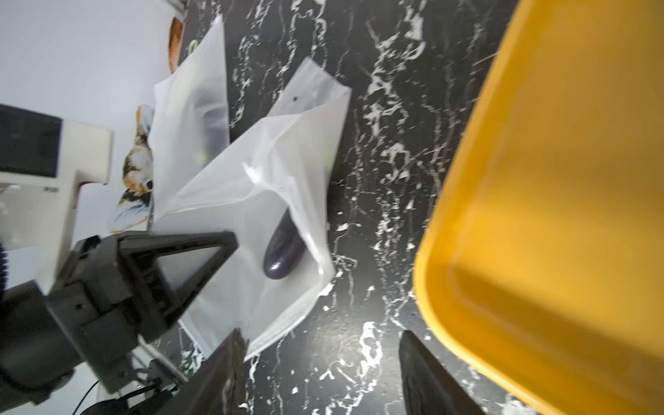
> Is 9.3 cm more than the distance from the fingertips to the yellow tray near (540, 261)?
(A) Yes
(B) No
B
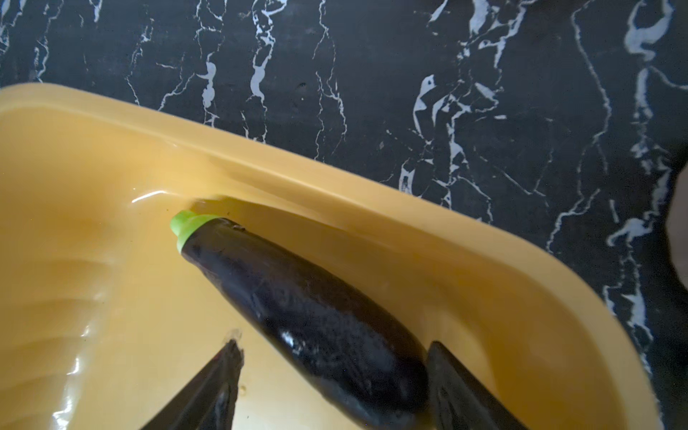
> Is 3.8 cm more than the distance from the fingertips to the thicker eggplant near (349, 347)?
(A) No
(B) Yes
B
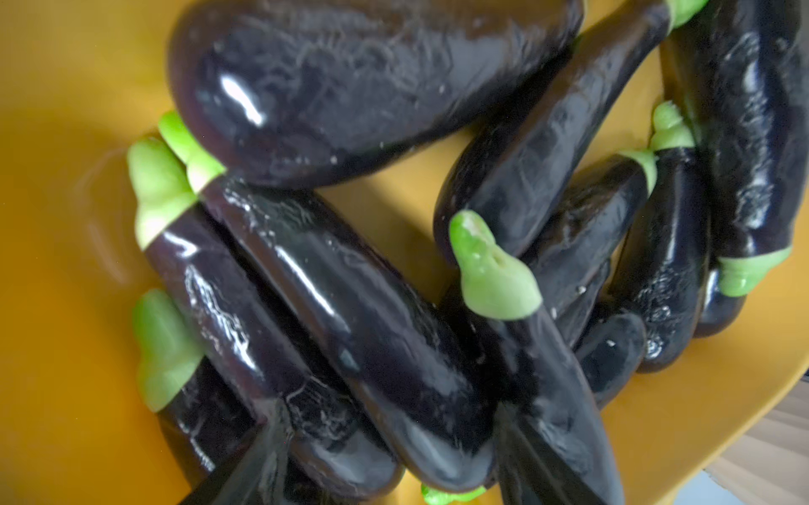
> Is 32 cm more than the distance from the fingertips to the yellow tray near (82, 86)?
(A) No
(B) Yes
B
